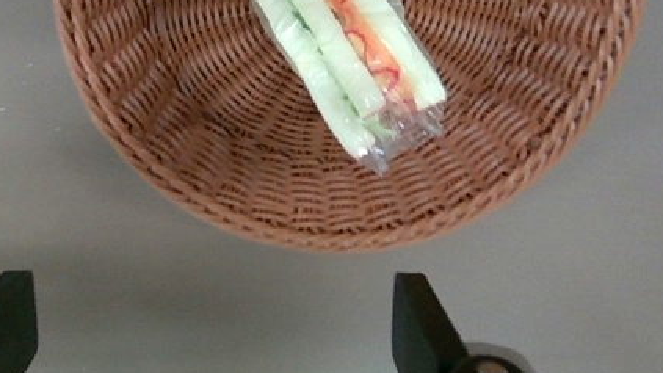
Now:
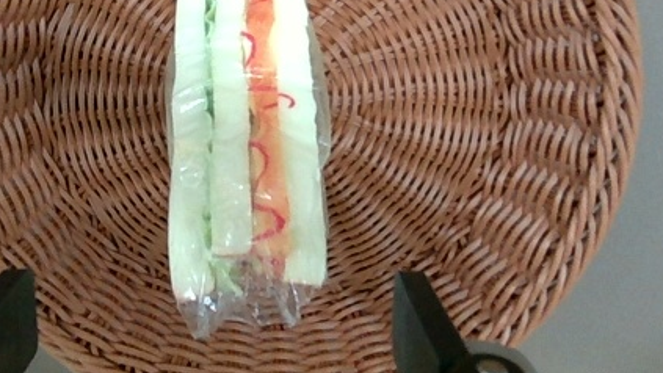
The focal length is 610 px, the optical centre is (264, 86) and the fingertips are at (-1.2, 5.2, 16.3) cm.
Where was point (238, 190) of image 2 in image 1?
[356, 68]
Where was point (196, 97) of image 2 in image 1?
[290, 23]
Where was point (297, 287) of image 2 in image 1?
[430, 109]
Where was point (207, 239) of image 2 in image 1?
[353, 110]
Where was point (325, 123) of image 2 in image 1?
out of view
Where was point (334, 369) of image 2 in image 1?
[492, 155]
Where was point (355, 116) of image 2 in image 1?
out of view
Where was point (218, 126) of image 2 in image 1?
[317, 33]
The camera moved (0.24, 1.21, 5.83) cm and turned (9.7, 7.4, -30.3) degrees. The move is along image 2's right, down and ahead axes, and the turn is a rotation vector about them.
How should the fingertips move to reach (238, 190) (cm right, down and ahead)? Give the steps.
Same point in image 1: (356, 68)
Lens distortion: small
With the camera's turn undone = (356, 68) rotated by (-9.7, -7.4, 30.3) degrees = (250, 196)
Parallax in x = 250 − 238 = 12 px
Pixels from centre = 250 − 264 = -14 px
Depth = (focal length × move right − pixels from centre × move ahead) ÷ parallax = (610 × 0.24 − (-14) × 5.83) ÷ 12 = (146.4 − (-81.62)) ÷ 12 = 228.02 ÷ 12 = 19.0 cm
Right of the camera = (x − centre x) × depth ÷ focal length = (238 − 264) × 19.0 ÷ 610 = -0.8 cm
Down from the camera = (y − centre y) × depth ÷ focal length = (190 − 86) × 19.0 ÷ 610 = 3.2 cm
From the fingertips = (right, down, depth) − fingertips = (-0.8, 3.2, 19.0) − (-1.2, 5.2, 16.3) = (0.4, -2.0, 2.7) cm
Would the fingertips close on that exact spot? no
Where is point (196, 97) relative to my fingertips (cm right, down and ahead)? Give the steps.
Same point in image 1: (290, 23)
Lens distortion: small
With the camera's turn undone = (290, 23) rotated by (-9.7, -7.4, 30.3) degrees = (216, 123)
Parallax in y = 123 − 97 = 26 px
Pixels from centre = 123 − 86 = 37 px
Depth = (focal length × move down − pixels from centre × move ahead) ÷ parallax = (610 × 1.21 − 37 × 5.83) ÷ 26 = (738.1 − 215.71) ÷ 26 = 522.39 ÷ 26 = 20.1 cm
Right of the camera = (x − centre x) × depth ÷ focal length = (196 − 264) × 20.1 ÷ 610 = -2.2 cm
Down from the camera = (y − centre y) × depth ÷ focal length = (97 − 86) × 20.1 ÷ 610 = 0.4 cm
From the fingertips = (right, down, depth) − fingertips = (-2.2, 0.4, 20.1) − (-1.2, 5.2, 16.3) = (-1.0, -4.8, 3.8) cm
Would the fingertips close on that exact spot? no
